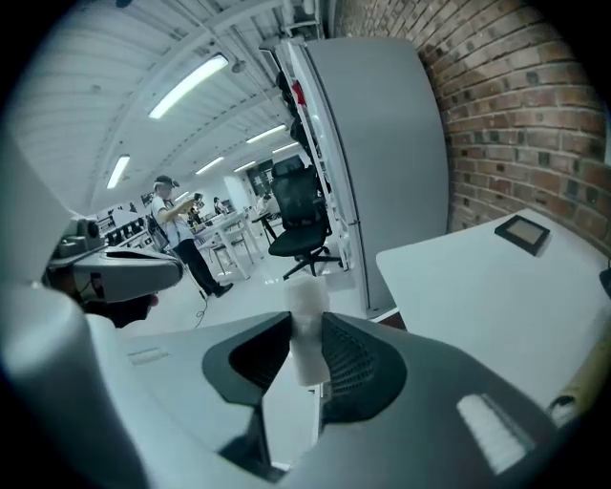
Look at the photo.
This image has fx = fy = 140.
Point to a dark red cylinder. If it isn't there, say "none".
none
Judging from the image, how far is pixel x=197, y=132 from pixel x=194, y=257? I need it in m. Round it.
approx 3.12m
Compute the depth of the cylinder @ x=305, y=330 in camera coordinates. I need it in m. Round it. If it isn't there, say "none".
Estimated at 0.10m.
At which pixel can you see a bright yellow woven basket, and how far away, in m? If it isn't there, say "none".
none
Out of pixel x=312, y=112 and pixel x=437, y=273, which is closer in?
That would be pixel x=437, y=273.
